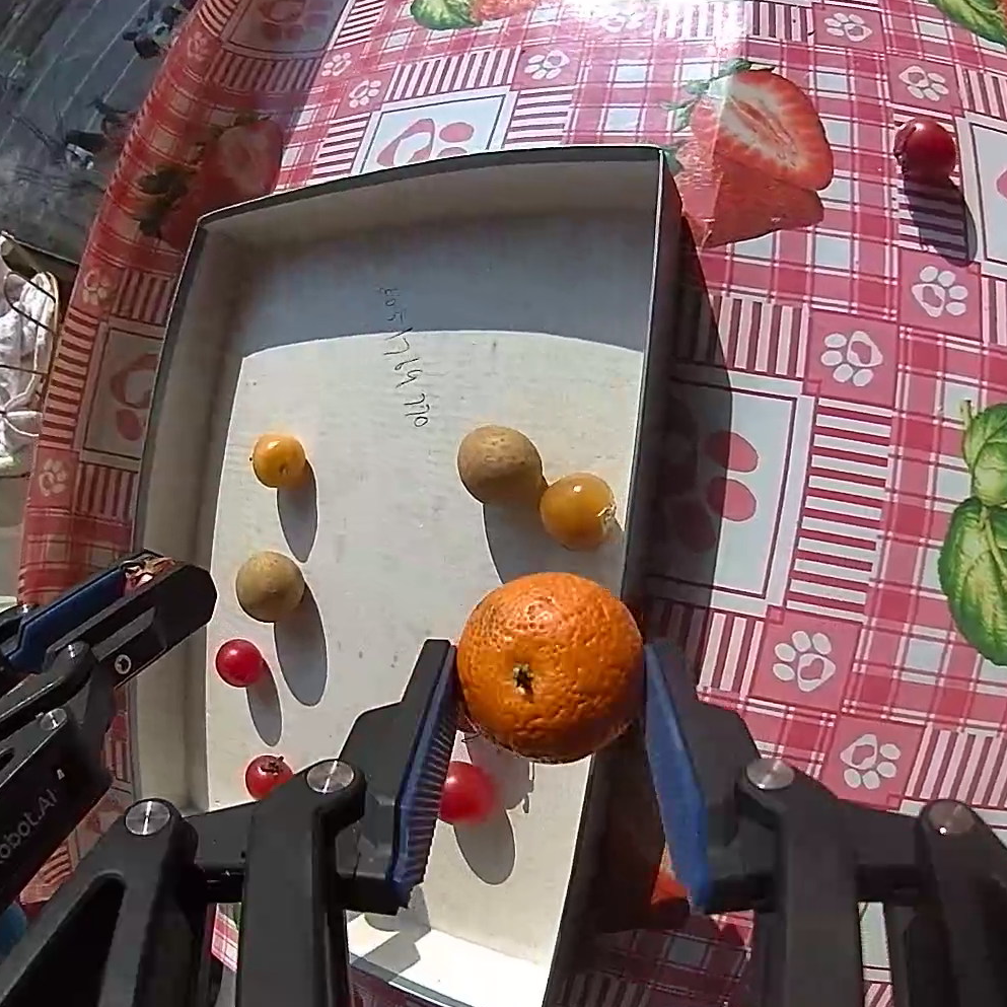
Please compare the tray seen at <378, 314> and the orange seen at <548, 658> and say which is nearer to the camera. The orange is in front.
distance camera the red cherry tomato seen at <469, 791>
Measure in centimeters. Around 18.6 centimeters.
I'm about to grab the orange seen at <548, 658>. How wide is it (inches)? About 1.3 inches across.
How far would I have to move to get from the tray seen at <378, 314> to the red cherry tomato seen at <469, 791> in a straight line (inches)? I'd say 6.9 inches.
